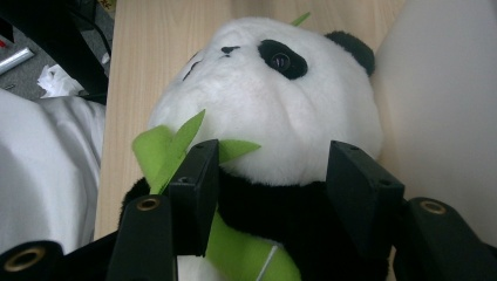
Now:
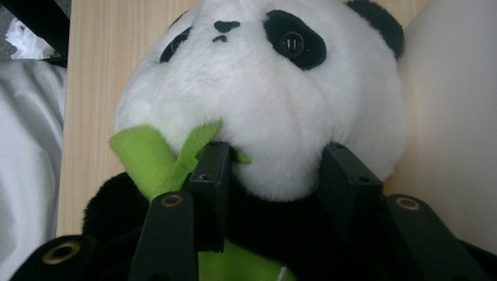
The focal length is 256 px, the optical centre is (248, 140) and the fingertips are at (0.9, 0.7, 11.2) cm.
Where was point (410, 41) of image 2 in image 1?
[380, 60]
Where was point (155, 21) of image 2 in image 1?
[177, 59]
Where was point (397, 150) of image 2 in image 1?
[376, 143]
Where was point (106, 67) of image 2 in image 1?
[137, 97]
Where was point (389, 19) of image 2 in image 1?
[361, 45]
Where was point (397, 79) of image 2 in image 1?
[369, 88]
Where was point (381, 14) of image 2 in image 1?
[354, 42]
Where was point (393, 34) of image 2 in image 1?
[364, 56]
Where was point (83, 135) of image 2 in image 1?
[118, 152]
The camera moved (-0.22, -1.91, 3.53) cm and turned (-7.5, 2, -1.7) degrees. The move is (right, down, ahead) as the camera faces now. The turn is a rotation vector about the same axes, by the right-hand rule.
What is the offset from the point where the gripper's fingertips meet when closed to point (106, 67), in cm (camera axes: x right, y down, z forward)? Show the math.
In image 1: (137, 97)
Lens distortion: small, but the parallax is too slight for a reliable depth
Depth by eye ≈ 19.6 cm
Right of the camera ≈ -11.0 cm
Down from the camera ≈ -5.7 cm
Offset = (right, down, depth) - fingertips = (-11.0, -5.7, 19.6) - (0.9, 0.7, 11.2) = (-11.9, -6.4, 8.4) cm
Would closing now pinch that exact spot? no
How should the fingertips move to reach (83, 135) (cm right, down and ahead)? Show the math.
In image 1: (118, 152)
Lens distortion: small
With the camera's turn undone = (118, 152) rotated by (7.5, -2, 1.7) degrees = (106, 114)
Parallax in x = 106 - 83 = 23 px
Pixels from centre = 106 - 248 = -142 px
Depth = (focal length * move right - pixels from centre * move ahead) / parallax = (256 * (-0.22) - (-142) * 3.53) / 23 = (-56.32 - (-501.26)) / 23 = 444.94 / 23 = 19.3 cm
Right of the camera = (x - centre x) * depth / focal length = (83 - 248) * 19.3 / 256 = -12.4 cm
Down from the camera = (y - centre y) * depth / focal length = (135 - 140) * 19.3 / 256 = -0.4 cm
Offset = (right, down, depth) - fingertips = (-12.4, -0.4, 19.3) - (0.9, 0.7, 11.2) = (-13.3, -1.1, 8.1) cm
Would closing now pinch that exact spot? no
